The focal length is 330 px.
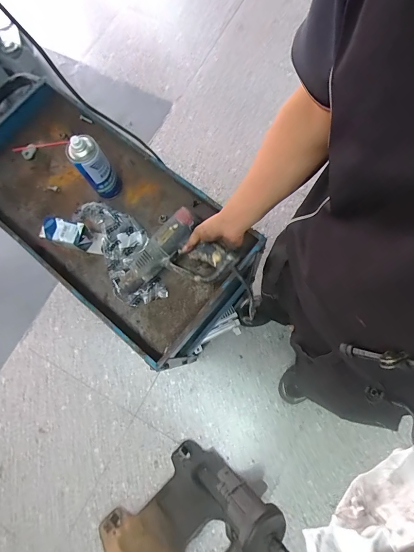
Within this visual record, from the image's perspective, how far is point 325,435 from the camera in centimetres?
129.4

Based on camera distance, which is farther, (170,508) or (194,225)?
(170,508)

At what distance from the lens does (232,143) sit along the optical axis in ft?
5.14

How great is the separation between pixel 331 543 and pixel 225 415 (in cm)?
117.5

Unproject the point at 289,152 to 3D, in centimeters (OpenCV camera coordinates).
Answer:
(11.4, -17.0, 44.9)

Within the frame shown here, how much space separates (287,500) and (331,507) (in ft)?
0.52

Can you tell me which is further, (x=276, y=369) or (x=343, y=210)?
(x=276, y=369)

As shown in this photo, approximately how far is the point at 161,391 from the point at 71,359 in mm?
411

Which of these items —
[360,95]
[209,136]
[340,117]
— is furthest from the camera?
[209,136]

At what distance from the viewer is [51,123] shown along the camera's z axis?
0.84 metres

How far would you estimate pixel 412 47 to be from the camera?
0.633 ft

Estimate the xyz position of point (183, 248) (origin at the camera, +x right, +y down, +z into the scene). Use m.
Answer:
(-0.048, -0.057, 0.678)

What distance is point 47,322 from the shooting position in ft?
4.70

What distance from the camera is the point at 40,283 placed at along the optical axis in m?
1.38

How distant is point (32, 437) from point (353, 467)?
1265 millimetres

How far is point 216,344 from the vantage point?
1388 mm

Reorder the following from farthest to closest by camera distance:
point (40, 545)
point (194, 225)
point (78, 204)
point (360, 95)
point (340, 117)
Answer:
point (40, 545), point (78, 204), point (194, 225), point (340, 117), point (360, 95)

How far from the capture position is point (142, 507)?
4.058 ft

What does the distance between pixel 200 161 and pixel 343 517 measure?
5.018 ft

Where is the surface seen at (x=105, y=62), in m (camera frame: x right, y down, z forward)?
(-0.589, -1.242, 1.896)

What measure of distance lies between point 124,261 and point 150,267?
0.09m

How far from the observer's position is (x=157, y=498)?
49.40 inches

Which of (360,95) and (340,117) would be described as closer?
(360,95)
